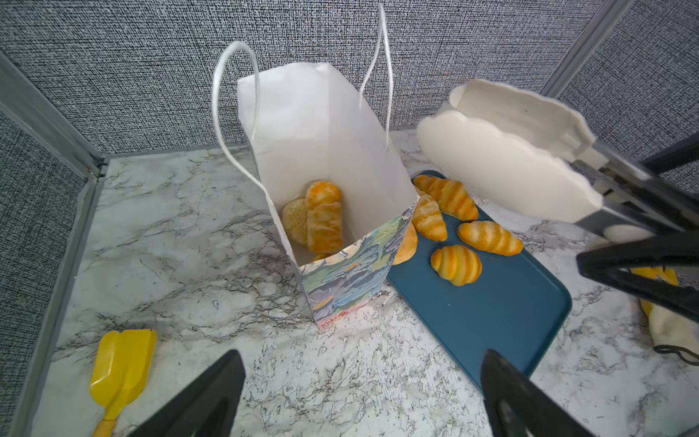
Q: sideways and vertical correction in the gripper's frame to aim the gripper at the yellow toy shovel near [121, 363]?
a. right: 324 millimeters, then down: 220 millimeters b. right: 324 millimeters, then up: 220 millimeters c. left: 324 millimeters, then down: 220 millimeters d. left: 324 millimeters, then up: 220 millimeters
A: c
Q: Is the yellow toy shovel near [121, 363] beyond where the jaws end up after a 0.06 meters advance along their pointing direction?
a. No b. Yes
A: b
